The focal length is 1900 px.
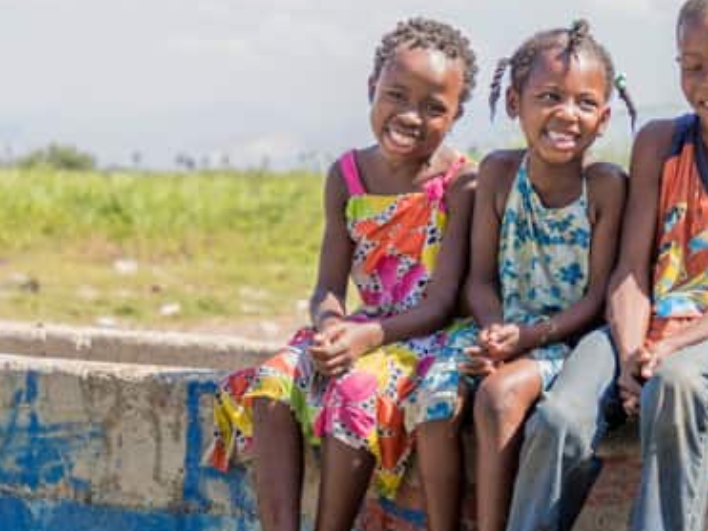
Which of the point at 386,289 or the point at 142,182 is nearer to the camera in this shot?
the point at 386,289

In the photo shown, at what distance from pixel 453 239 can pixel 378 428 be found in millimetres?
566

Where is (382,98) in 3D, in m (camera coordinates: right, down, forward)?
(0.07, -0.39, 4.47)

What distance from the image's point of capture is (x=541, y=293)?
424cm

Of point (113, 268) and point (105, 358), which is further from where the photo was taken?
point (113, 268)

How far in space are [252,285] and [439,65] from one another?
1028cm

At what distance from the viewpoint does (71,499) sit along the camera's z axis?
4.65m

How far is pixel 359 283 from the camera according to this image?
4.51m

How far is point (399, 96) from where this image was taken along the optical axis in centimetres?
445

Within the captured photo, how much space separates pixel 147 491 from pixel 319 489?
0.56 meters

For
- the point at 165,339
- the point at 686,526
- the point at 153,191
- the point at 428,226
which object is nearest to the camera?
the point at 686,526

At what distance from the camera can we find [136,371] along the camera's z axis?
14.9ft

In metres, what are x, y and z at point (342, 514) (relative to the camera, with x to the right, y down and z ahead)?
(-0.02, 0.54, 4.10)

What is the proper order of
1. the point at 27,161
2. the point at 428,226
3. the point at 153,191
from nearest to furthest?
the point at 428,226 → the point at 153,191 → the point at 27,161

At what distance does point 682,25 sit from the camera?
413cm

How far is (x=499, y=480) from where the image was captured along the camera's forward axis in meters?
3.87

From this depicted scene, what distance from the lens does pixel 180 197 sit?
69.5 ft

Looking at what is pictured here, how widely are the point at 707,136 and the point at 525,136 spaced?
398 mm

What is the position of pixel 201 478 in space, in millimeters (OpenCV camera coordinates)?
(-361, 503, 4475)

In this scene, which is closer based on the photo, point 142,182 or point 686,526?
point 686,526

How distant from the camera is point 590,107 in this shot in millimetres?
4132

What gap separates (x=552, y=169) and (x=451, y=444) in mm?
666

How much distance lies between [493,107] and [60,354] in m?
2.43
